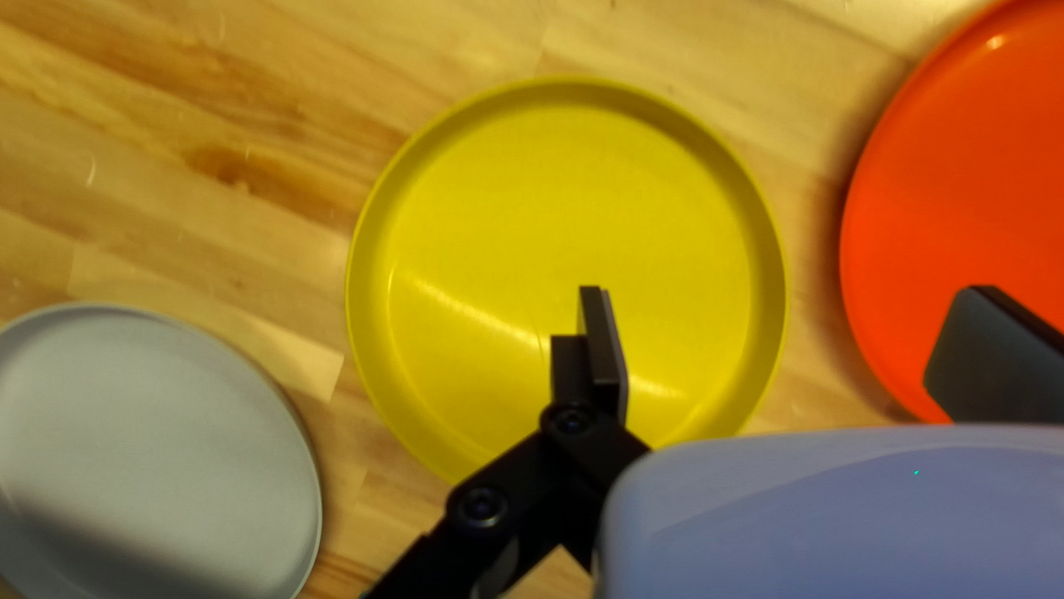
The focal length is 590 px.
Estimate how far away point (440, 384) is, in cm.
37.0
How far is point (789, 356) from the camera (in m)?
0.355
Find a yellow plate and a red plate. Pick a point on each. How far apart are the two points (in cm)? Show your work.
Yellow plate: pixel (556, 223), depth ≈ 34.1 cm
Red plate: pixel (965, 201), depth ≈ 32.1 cm
Gap in the image plane ≈ 22.0 cm
Depth gap = 34.1 − 32.1 = 2.0 cm
Distance = √(gap in the image plane² + depth gap²) = √(22.0² + 2.0²) = 22.1 cm
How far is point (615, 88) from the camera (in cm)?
30.3
